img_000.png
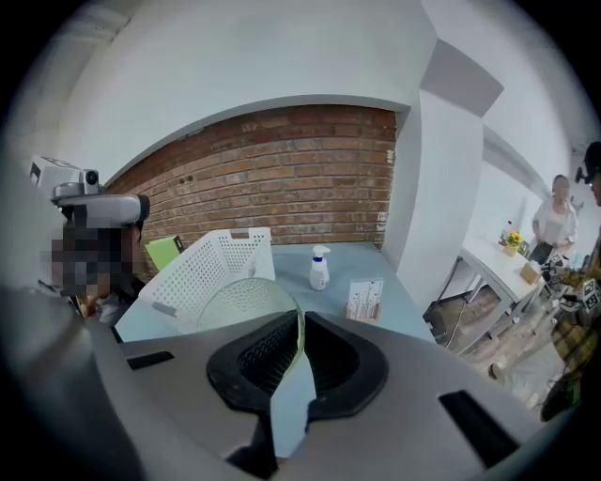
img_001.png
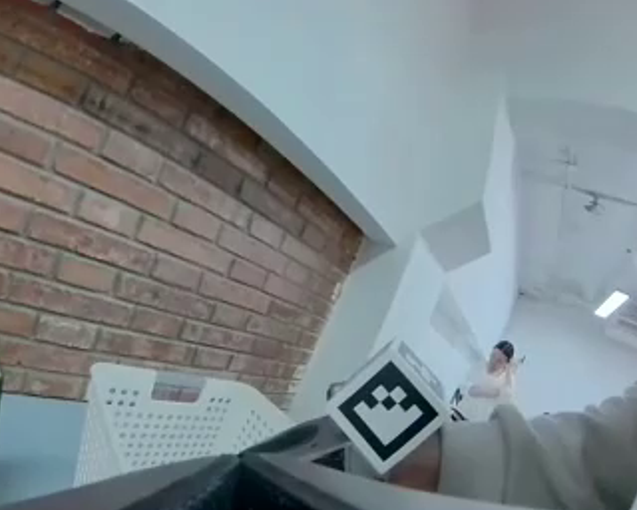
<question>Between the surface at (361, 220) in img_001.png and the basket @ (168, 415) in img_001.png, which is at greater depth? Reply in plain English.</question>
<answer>Of the surface at (361, 220) in img_001.png and the basket @ (168, 415) in img_001.png, the one with the larger depth is the surface at (361, 220) in img_001.png.</answer>
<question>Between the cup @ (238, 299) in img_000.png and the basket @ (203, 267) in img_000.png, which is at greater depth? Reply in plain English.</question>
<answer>Of the cup @ (238, 299) in img_000.png and the basket @ (203, 267) in img_000.png, the one sitting further away is the basket.</answer>
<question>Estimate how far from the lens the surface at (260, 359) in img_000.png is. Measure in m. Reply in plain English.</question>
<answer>The camera sees the surface at (260, 359) in img_000.png at a depth of 0.064 meters.</answer>
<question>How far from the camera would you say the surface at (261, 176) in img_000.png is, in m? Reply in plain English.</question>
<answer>Relative to the camera, the surface at (261, 176) in img_000.png sits at a depth of 0.634 meters.</answer>
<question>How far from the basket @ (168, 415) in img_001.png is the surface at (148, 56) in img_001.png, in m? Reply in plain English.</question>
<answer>The Euclidean distance from the surface at (148, 56) in img_001.png to the basket @ (168, 415) in img_001.png measures 0.617 meters.</answer>
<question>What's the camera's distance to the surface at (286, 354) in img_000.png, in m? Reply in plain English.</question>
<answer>The distance between the camera and the surface at (286, 354) in img_000.png comes out to 0.088 meters.</answer>
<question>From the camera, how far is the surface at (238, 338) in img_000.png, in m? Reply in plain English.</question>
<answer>The depth at the surface at (238, 338) in img_000.png is 0.065 meters.</answer>
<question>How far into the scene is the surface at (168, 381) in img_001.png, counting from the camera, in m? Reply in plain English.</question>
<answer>The surface at (168, 381) in img_001.png appears at a camera distance of 0.326 meters.</answer>
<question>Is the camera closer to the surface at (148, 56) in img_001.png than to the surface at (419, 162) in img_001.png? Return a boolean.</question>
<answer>true</answer>
